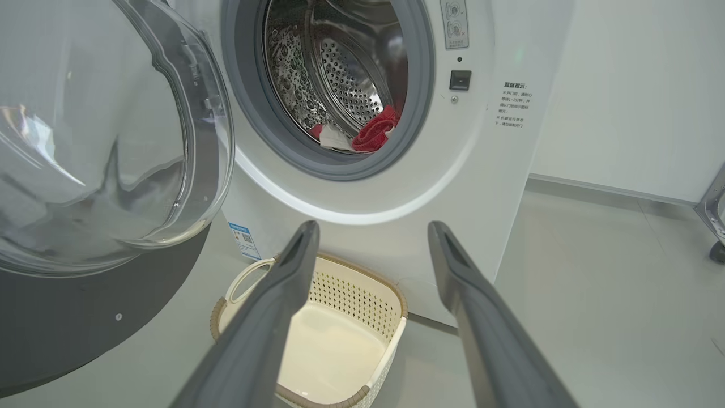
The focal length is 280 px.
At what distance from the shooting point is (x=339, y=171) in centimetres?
43.0

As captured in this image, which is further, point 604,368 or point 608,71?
point 608,71

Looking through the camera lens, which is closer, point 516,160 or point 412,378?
point 516,160

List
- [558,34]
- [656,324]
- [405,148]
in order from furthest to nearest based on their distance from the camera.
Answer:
1. [656,324]
2. [405,148]
3. [558,34]

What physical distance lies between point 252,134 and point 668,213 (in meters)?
1.125

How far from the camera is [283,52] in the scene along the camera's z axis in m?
0.603

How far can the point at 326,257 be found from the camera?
512 mm

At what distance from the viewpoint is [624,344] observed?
0.482 meters

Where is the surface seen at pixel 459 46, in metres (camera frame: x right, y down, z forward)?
(0.099, -0.157, 0.278)

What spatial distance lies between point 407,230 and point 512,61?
9.67 inches

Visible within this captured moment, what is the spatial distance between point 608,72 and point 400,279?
28.08 inches

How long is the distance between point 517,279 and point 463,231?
1.138 feet

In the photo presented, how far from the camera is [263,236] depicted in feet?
1.924

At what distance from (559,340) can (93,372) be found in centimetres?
84.8

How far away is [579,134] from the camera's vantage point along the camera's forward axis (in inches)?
29.57

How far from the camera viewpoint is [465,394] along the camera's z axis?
1.412 feet

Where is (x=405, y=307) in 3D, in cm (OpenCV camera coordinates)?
(6.5, 15.4, 40.5)

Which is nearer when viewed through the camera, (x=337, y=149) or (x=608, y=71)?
(x=337, y=149)

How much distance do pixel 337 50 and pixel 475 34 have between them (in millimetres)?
486

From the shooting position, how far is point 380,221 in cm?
42.9

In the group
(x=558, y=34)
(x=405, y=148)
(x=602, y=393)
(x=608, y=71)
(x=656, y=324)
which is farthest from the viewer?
(x=608, y=71)

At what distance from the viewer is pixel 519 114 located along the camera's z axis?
275 mm

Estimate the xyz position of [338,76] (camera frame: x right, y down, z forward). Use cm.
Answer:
(-5.4, -31.1, 68.8)
